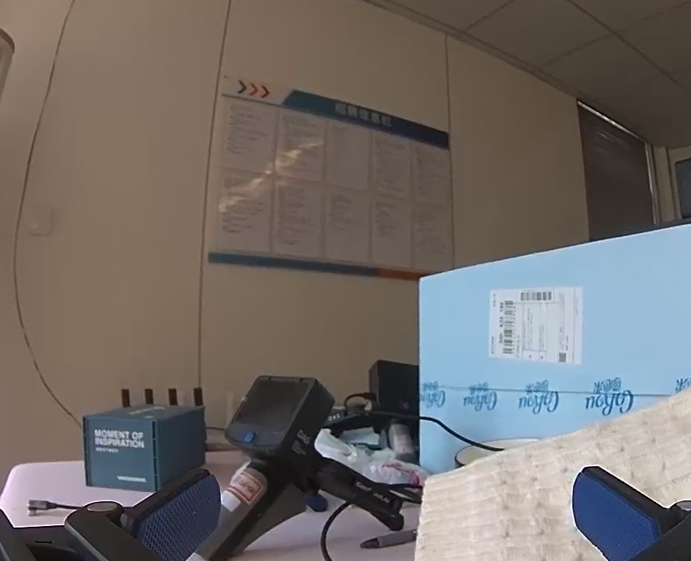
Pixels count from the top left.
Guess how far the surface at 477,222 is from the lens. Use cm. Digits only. 270.7
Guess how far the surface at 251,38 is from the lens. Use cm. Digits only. 219.3
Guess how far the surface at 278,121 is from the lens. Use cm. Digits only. 221.7
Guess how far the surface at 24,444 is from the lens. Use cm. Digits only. 154.5
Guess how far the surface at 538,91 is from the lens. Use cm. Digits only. 314.1
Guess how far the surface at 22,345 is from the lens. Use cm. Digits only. 159.6
